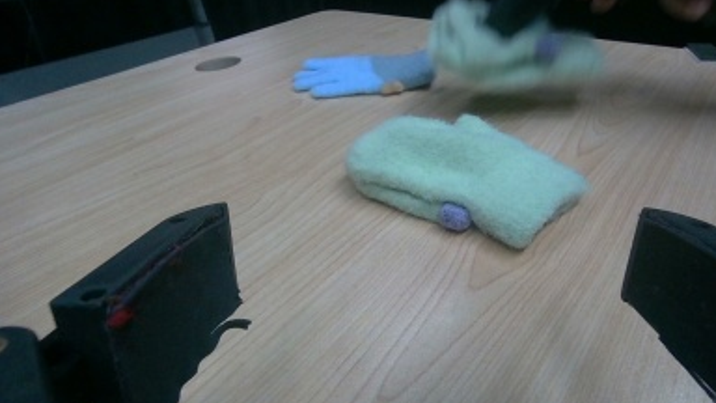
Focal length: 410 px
Prompt: Relative to the blue glove located at <360, 73>, how far left/right, up/down and forward/back is the light green mitten located at <455, 174>, using the camera's directions?
Response: right 5.9 cm / down 10.1 cm / back 15.5 cm

Prompt: Across the image, toward the pale green fuzzy sock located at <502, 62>, which way does the blue glove need to go? Left or right?
Response: right

Prompt: Tell me whether the light green mitten needs to go down or up in the image to reach the pale green fuzzy sock.
Response: up

